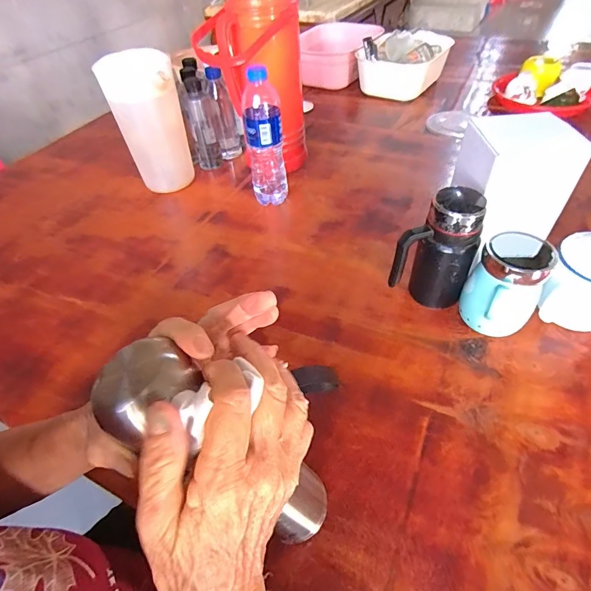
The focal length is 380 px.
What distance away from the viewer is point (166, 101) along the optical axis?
68.9cm

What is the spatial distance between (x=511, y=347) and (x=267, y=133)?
1.601ft

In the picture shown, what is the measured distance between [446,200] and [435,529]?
1.145ft

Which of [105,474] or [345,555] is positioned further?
[105,474]

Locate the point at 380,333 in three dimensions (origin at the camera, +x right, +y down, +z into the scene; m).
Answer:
(0.115, 0.051, 0.510)

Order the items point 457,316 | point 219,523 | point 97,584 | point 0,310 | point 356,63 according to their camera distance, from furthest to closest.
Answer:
1. point 356,63
2. point 0,310
3. point 457,316
4. point 97,584
5. point 219,523

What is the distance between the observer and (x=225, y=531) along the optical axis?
0.584ft

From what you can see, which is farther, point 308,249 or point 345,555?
point 308,249

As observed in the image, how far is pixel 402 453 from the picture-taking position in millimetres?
397

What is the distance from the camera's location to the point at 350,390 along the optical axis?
1.498 ft

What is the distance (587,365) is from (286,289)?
0.400 m

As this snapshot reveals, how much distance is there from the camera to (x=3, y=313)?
58.1cm

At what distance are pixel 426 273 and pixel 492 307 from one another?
3.65 inches

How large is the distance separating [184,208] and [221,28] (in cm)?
31.5

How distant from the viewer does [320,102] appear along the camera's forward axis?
1.128 meters

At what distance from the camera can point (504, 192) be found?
45.5 cm

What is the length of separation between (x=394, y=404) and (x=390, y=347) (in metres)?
0.081

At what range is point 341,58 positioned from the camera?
1105 millimetres

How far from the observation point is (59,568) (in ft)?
0.877

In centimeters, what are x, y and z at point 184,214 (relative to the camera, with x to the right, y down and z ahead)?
(-21.6, -15.8, 73.9)

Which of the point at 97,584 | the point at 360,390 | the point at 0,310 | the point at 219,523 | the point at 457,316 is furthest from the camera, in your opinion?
the point at 0,310

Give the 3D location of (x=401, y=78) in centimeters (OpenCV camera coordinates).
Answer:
(29.2, -59.7, 104.2)

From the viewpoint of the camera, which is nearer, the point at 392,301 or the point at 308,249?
the point at 392,301
